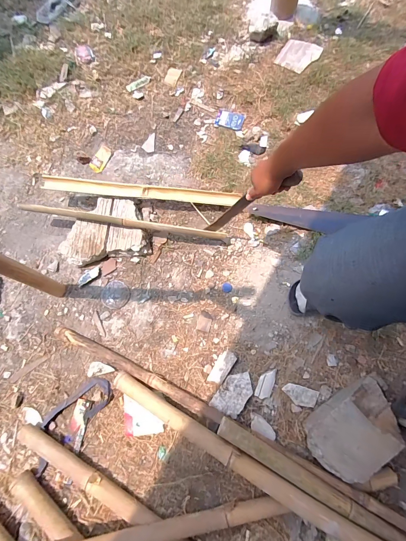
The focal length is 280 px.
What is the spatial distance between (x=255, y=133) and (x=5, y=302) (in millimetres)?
1078

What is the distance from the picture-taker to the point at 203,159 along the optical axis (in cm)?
102.4

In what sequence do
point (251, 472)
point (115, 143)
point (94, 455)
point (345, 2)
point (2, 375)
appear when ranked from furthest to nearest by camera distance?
point (345, 2) > point (115, 143) > point (2, 375) > point (94, 455) > point (251, 472)

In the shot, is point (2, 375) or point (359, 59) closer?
point (2, 375)

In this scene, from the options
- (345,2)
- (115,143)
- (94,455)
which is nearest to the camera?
(94,455)

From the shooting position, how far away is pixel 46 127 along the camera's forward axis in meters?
1.09

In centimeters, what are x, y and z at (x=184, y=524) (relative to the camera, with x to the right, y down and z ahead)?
(-4.2, 58.6, 63.4)

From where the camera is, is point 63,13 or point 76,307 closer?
point 76,307

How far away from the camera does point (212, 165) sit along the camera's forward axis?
100.7 cm

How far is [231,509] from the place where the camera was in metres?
0.65

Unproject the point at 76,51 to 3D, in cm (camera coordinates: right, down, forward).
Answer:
(-53.7, -92.9, 116.8)

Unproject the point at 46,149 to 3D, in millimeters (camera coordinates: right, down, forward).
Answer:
(-611, -473, 1073)

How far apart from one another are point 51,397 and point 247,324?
2.003ft

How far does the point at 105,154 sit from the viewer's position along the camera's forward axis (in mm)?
1045

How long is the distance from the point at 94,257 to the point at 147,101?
0.72 m

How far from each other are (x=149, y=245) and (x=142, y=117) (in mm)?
573

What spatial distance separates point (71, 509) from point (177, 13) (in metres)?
1.85

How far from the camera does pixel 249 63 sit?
1142 mm

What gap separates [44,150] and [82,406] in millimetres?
945

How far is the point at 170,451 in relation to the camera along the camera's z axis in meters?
0.73

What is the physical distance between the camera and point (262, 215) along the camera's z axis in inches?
36.04

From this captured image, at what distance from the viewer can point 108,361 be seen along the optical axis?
2.650ft

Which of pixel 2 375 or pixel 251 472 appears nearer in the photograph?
pixel 251 472
